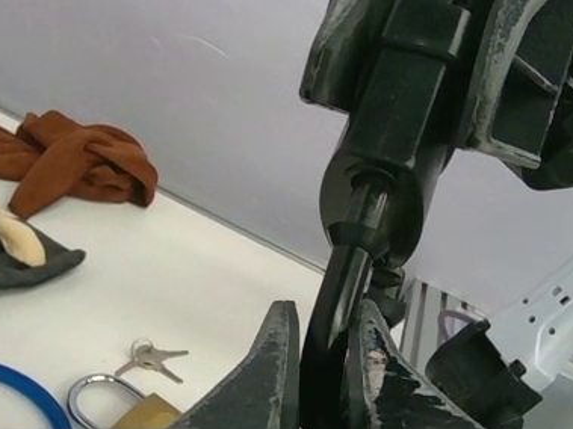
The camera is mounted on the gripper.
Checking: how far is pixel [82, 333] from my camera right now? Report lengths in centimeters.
57.2 centimeters
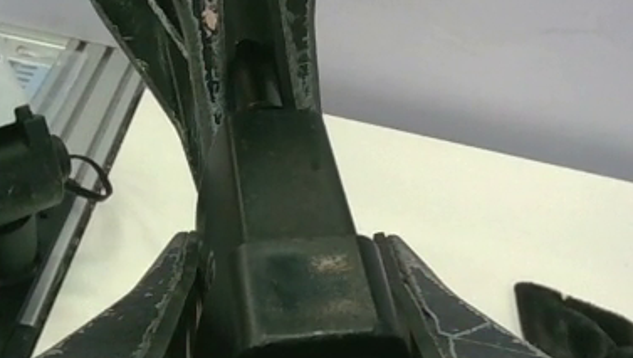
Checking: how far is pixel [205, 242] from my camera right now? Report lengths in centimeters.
12.2 centimeters
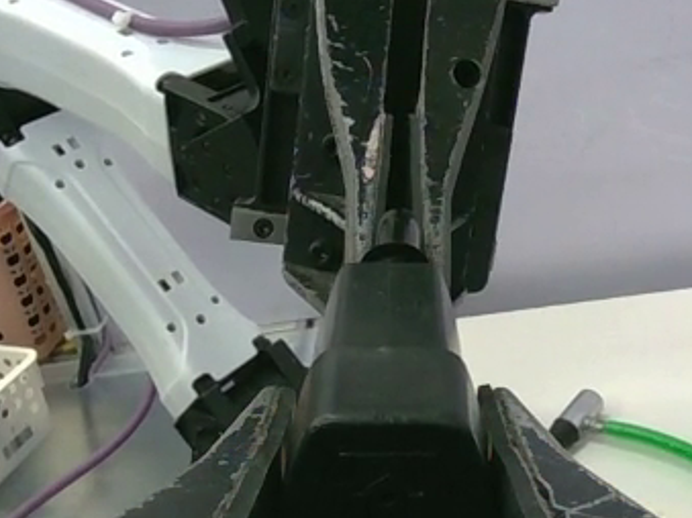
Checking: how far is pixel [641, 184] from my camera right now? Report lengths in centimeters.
78.5 centimeters
